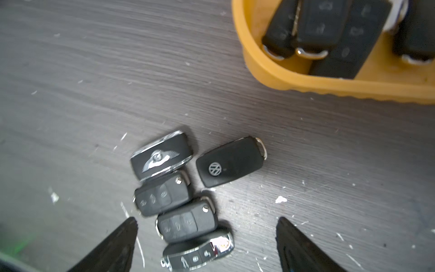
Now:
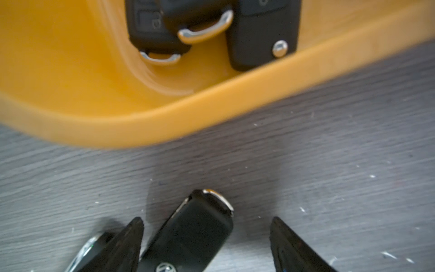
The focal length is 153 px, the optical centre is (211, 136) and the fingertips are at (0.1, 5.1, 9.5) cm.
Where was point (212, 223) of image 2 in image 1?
[254, 156]
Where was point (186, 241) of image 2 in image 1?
[236, 157]
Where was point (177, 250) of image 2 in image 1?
[227, 160]
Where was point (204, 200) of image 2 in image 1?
[254, 142]
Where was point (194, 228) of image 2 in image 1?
[243, 153]
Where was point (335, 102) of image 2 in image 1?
[353, 130]
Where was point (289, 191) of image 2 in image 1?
[300, 167]
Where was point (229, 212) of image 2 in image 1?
[263, 158]
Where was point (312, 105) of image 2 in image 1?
[339, 125]
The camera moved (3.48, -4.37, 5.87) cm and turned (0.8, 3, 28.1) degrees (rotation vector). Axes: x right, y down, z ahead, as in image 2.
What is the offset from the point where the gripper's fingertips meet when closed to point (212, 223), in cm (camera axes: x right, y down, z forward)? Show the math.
In image 1: (254, 156)
Lens distortion: small
Without the rotation = (254, 156) rotated by (-0.8, -3, -28.1) degrees = (251, 137)
Disparity in y = 137 − 223 = -86 px
Pixels from centre = 137 − 136 = 1 px
Depth = (focal length × move down − pixels from centre × move ahead) / disparity = (153 × (-4.37) − 1 × 5.87) / (-86) = (-668.61 − 5.87) / (-86) = -674.48 / (-86) = 7.8 cm
Right of the camera ≈ 0.1 cm
Down from the camera ≈ 4.1 cm
Offset = (right, down, depth) − fingertips = (0.1, 4.1, 7.8) − (0.1, 5.1, 9.5) = (0.0, -1.0, -1.7) cm
Between the fingers? maybe
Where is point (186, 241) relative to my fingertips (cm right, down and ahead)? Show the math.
In image 1: (236, 157)
Lens distortion: small
Without the rotation = (236, 157) rotated by (-0.8, -3, -28.1) degrees = (236, 147)
Disparity in y = 147 − 241 = -94 px
Pixels from centre = 147 − 136 = 11 px
Depth = (focal length × move down − pixels from centre × move ahead) / disparity = (153 × (-4.37) − 11 × 5.87) / (-94) = (-668.61 − 64.57) / (-94) = -733.18 / (-94) = 7.8 cm
Right of the camera ≈ -1.2 cm
Down from the camera ≈ 5.0 cm
Offset = (right, down, depth) − fingertips = (-1.2, 5.0, 7.8) − (0.1, 5.1, 9.5) = (-1.3, -0.1, -1.7) cm
Between the fingers? yes
